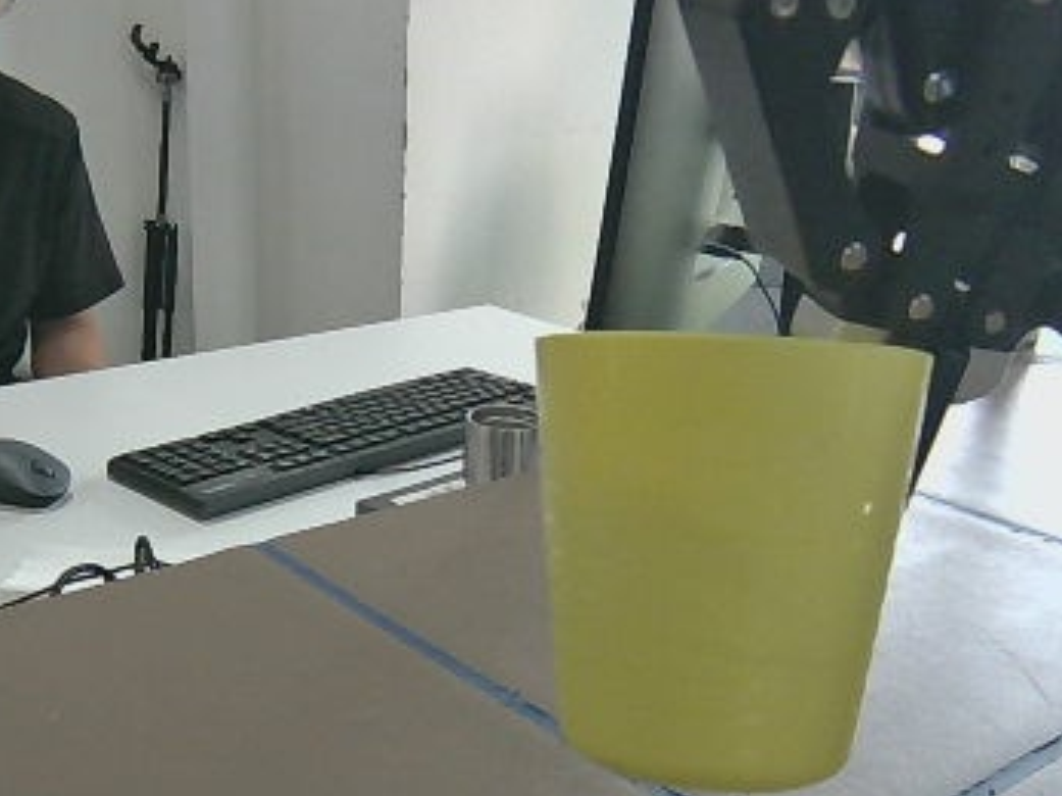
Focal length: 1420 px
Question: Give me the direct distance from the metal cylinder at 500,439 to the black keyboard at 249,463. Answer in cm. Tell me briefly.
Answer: 28.7 cm

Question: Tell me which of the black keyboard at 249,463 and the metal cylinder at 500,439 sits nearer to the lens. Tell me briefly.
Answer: The metal cylinder is nearer.

